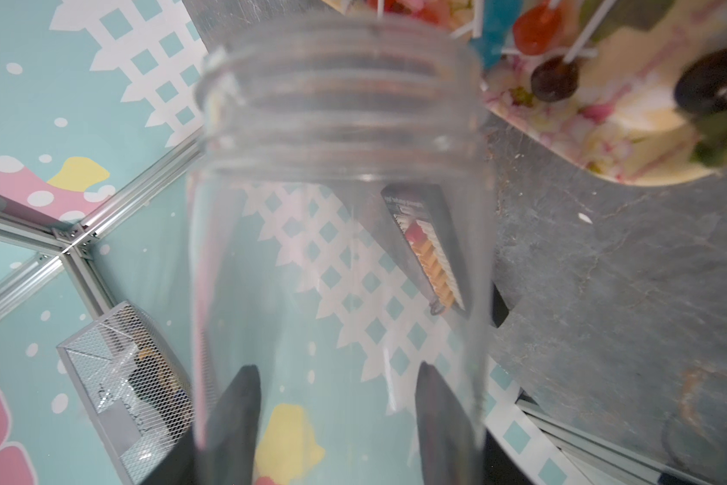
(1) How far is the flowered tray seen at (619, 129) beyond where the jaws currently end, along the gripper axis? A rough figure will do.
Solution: 4 cm
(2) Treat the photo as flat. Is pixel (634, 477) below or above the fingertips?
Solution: below
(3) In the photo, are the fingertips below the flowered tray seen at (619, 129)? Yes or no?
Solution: yes
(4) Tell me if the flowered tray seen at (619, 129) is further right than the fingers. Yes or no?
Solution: yes
